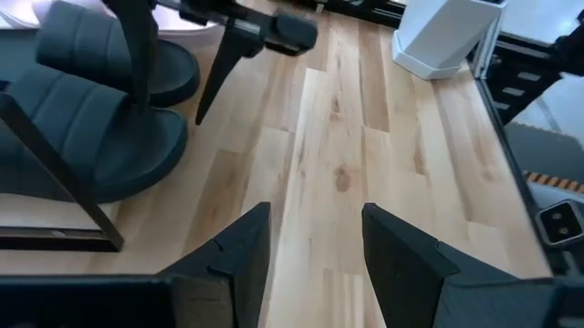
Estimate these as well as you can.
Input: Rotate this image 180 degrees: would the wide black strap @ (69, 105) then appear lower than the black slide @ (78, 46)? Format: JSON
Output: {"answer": "no"}
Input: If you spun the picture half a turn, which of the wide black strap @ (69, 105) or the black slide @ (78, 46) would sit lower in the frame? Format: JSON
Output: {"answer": "the black slide"}
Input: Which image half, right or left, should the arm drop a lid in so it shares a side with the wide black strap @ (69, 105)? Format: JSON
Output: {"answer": "left"}
